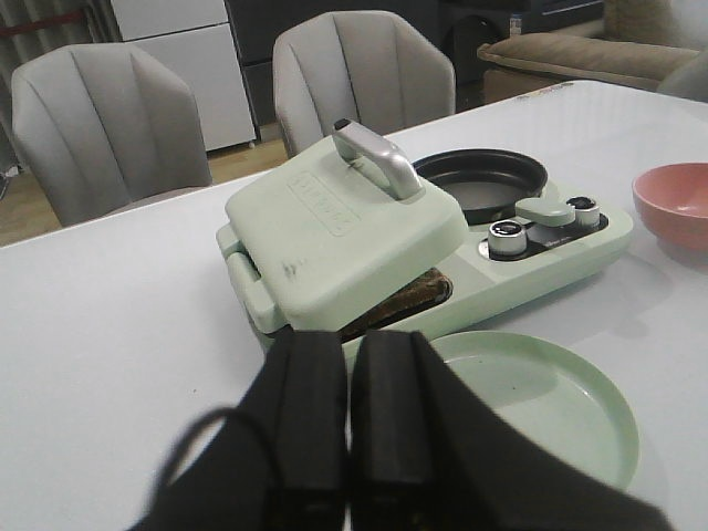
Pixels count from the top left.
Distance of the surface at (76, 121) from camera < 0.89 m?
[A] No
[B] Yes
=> [A]
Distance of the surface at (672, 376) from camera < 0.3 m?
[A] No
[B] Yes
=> [A]
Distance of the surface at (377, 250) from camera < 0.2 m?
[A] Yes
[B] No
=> [B]
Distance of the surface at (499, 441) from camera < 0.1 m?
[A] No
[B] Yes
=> [B]
